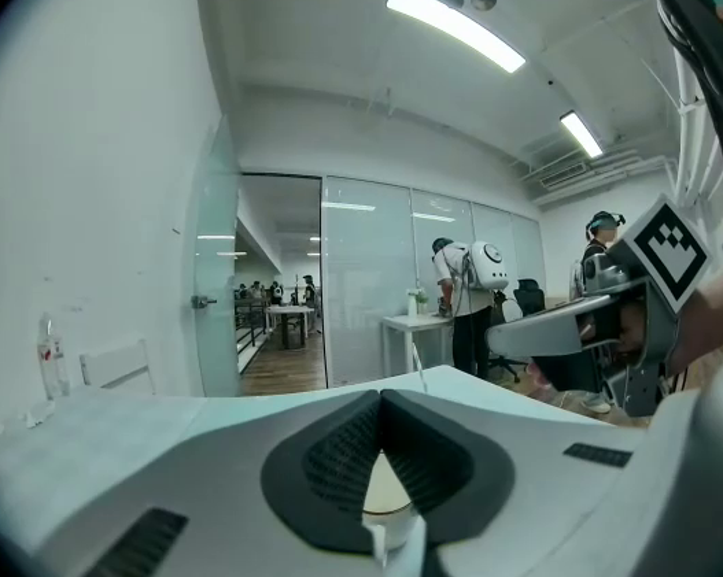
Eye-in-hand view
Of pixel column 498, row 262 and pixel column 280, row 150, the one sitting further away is pixel column 280, row 150.
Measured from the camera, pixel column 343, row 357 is 206 centimeters away.
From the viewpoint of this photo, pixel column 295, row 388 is 213 centimeters away.
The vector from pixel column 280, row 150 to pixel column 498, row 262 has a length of 241 centimeters.
